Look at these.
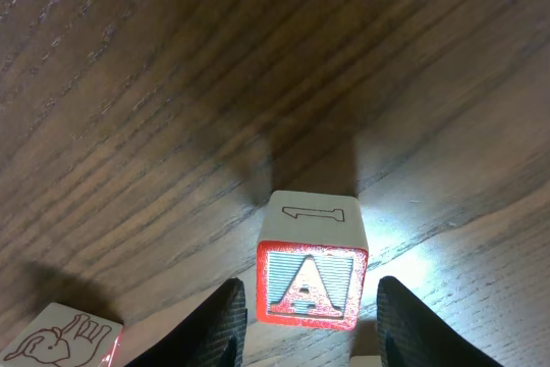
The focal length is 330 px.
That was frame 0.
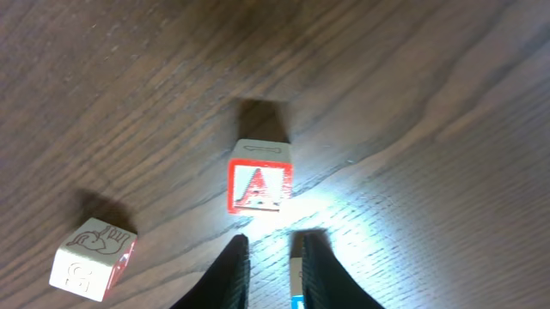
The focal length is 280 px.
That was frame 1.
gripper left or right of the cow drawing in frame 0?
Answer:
right
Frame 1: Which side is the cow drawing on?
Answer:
left
